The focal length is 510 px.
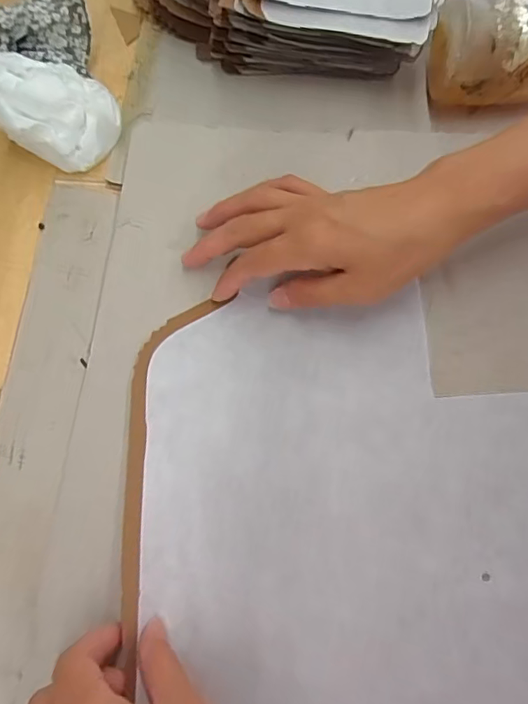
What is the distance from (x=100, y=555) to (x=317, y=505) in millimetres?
133

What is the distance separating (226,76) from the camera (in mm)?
399

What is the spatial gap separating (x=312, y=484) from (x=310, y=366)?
7.3 cm

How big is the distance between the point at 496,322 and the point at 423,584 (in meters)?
0.17

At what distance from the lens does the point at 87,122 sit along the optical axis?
36.1 centimetres

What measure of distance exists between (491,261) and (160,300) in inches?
8.81

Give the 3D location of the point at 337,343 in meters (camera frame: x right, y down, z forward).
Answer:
(0.048, -0.006, 0.329)

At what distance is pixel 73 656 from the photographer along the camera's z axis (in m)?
0.25

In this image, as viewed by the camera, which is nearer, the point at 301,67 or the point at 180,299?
the point at 180,299

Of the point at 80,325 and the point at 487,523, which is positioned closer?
the point at 487,523

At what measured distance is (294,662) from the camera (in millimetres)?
278

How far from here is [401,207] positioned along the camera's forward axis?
0.909 ft

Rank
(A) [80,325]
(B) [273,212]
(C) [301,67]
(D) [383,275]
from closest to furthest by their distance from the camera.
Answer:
(D) [383,275], (B) [273,212], (A) [80,325], (C) [301,67]

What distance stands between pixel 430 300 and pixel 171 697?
0.26 m

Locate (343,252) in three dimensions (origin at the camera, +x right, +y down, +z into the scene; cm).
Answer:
(4.4, -5.5, 28.1)

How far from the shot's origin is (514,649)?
0.27m

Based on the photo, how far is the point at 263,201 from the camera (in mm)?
320

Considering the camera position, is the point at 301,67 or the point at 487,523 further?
the point at 301,67

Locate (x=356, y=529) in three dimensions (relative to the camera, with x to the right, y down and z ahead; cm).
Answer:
(5.4, 10.4, 29.6)

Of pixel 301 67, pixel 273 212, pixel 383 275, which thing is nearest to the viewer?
pixel 383 275

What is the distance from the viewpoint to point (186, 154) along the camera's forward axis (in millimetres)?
375

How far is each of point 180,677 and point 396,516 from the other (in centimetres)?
14.2

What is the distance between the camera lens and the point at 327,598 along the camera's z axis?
0.29 metres
